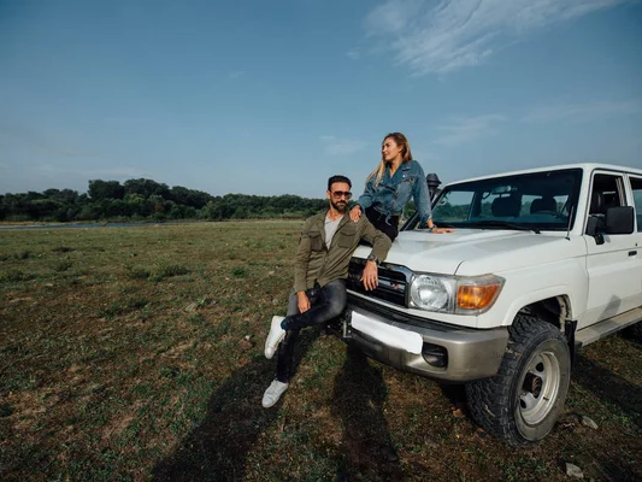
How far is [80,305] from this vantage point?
18.3 ft

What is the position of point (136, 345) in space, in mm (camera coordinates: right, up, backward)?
(-2457, -1386, -3989)

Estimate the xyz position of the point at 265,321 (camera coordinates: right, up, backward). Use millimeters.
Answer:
(-885, -1264, -4827)

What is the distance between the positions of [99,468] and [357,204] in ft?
9.97

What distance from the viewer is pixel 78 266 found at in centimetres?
931

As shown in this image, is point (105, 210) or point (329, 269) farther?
point (105, 210)

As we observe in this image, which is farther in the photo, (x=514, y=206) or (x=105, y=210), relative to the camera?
(x=105, y=210)

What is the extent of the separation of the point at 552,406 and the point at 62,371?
4.84 metres

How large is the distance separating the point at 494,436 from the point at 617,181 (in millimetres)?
3079

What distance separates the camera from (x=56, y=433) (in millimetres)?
2400

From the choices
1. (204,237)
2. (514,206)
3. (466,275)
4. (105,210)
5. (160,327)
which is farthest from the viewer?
(105,210)

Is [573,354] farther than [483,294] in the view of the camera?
Yes

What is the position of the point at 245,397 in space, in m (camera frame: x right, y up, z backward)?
(-0.73, -1.49, -2.91)

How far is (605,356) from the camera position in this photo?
12.5ft

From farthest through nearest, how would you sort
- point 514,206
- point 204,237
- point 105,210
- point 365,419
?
point 105,210, point 204,237, point 514,206, point 365,419

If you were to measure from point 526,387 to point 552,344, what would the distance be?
0.42 metres

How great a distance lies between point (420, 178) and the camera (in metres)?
3.37

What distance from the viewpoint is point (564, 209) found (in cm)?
307

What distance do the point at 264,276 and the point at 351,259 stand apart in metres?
5.22

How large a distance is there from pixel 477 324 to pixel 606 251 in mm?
1890

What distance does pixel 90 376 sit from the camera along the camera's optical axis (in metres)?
3.26

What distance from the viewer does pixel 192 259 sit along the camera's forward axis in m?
10.9

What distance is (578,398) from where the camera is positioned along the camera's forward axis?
118 inches
